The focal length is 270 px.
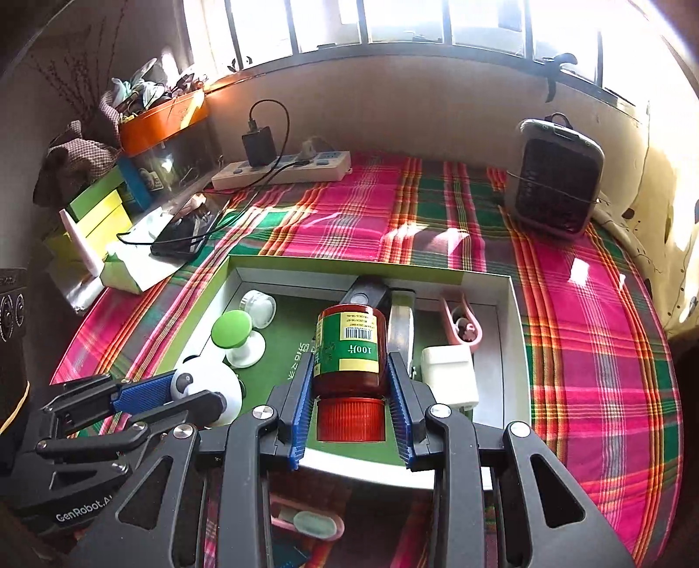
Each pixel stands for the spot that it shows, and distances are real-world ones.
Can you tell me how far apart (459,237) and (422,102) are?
27.9cm

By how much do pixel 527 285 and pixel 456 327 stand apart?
10.5 centimetres

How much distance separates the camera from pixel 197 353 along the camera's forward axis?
7.74 inches

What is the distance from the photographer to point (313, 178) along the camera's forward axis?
15.47 inches

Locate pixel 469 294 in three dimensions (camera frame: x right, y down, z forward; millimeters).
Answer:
(97, 1, 198)

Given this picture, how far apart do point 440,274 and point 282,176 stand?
325 millimetres

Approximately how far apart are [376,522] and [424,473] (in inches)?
1.65

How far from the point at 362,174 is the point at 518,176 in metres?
0.241

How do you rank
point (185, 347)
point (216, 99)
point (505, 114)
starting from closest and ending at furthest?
point (185, 347), point (505, 114), point (216, 99)

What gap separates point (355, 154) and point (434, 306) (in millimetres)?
376

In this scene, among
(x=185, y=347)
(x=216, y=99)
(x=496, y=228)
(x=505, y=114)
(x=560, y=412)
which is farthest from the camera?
(x=216, y=99)

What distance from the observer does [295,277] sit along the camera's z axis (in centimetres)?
23.1

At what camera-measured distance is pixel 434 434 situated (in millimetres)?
72

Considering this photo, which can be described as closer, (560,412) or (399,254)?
(560,412)

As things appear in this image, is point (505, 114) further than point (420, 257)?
Yes

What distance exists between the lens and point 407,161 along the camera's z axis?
42.1 centimetres

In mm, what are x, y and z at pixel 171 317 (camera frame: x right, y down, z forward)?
(-186, 26, 239)

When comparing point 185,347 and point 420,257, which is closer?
point 185,347

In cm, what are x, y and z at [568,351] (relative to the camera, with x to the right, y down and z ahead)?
(18.3, 4.8, 16.4)

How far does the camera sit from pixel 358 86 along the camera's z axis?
1.213ft

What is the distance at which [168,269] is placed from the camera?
0.279m

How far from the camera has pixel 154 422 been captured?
92mm

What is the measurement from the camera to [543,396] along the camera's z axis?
14.6 cm
